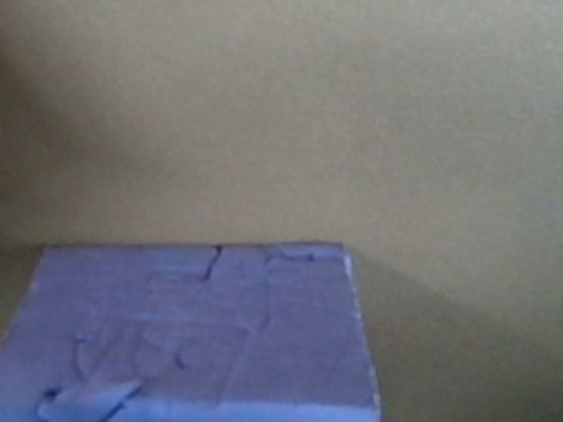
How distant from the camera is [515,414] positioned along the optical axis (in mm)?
193

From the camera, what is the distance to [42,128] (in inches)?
6.62

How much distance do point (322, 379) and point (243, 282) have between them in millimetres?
35

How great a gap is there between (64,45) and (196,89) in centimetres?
2.7

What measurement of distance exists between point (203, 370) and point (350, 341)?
0.03m

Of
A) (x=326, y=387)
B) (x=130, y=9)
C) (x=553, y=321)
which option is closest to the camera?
(x=326, y=387)

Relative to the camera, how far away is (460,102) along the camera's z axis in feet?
0.55

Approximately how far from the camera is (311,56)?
16.4 cm

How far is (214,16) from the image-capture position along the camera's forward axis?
0.527 feet

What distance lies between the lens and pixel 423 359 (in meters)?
0.19

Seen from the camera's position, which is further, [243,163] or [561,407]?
[561,407]

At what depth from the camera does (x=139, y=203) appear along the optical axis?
0.17 meters

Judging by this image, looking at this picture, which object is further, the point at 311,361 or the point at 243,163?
the point at 243,163

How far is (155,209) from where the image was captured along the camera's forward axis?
0.17m

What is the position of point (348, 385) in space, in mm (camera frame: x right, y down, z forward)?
(10, 26, 131)

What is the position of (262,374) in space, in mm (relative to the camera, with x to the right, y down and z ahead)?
(-3, 25, 134)

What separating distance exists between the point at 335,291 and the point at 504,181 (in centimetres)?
4.3
